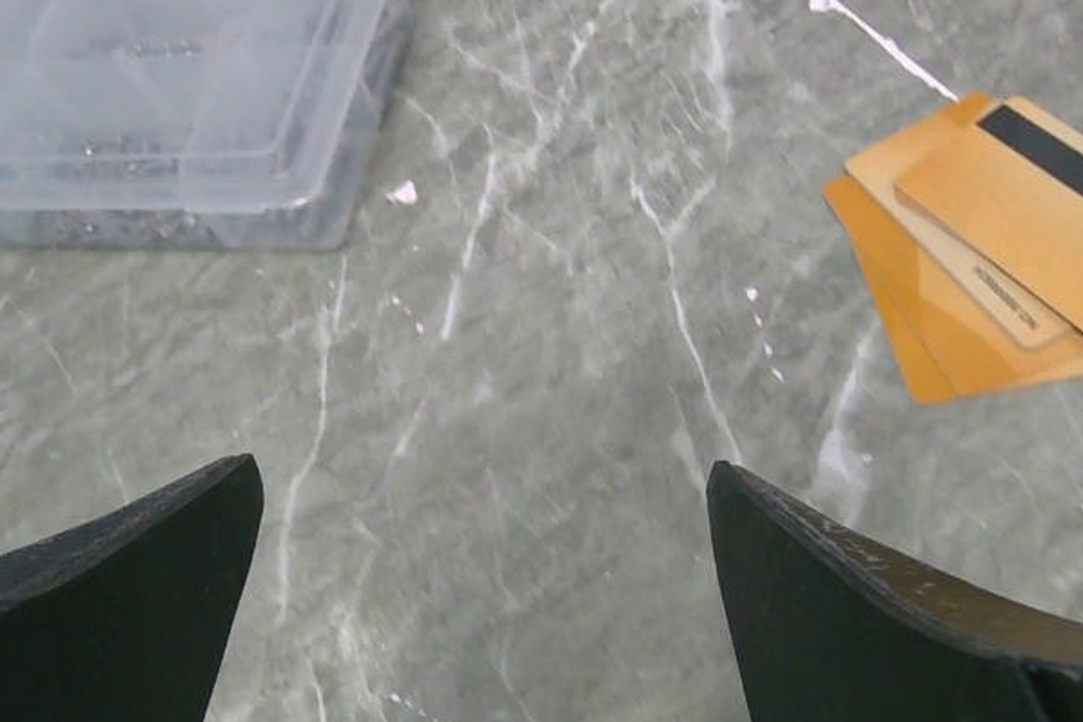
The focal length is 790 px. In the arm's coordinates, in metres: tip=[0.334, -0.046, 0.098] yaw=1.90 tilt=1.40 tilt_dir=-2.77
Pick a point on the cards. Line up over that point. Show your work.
Cards: at (1067, 224)
Spot straight below the gripper: (561, 592)
Gap right in the image ≈ 0.158 m
Gap up in the image ≈ 0.100 m
Image right, in the arm's axes = (cos(yaw), sin(yaw)) = (cos(1.90), sin(1.90)) = (-0.323, 0.946)
Image up, in the arm's axes = (-sin(yaw), cos(yaw)) = (-0.946, -0.323)
Move = gap right × image right + gap up × image up = 0.158 × (-0.323, 0.946) + 0.100 × (-0.946, -0.323) = (-0.146, 0.117) m
New position = tip + move = (0.334, -0.046) + (-0.146, 0.117) = (0.188, 0.071) m
Length of the move = √((-0.146)² + 0.117²) = 0.187 m
Already lined up (within 0.02 m)? 0.187 ≥ 0.02, so no
